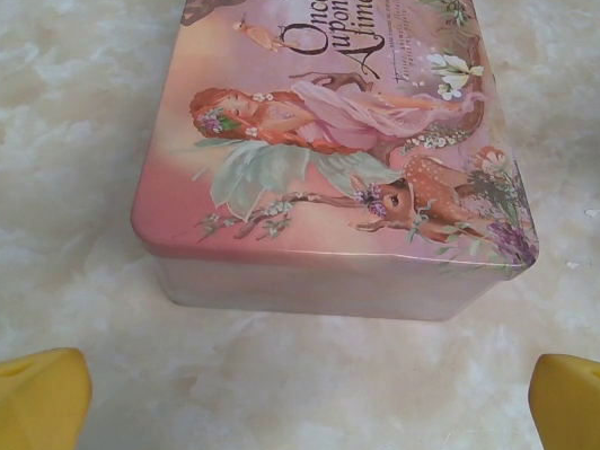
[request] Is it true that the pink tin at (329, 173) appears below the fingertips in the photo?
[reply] No.
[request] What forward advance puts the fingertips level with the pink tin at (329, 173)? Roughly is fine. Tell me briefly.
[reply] About 121 mm along the axis.
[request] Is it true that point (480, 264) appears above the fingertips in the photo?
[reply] Yes.
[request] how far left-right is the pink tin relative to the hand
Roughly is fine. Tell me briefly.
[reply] Around 9 mm to the right.
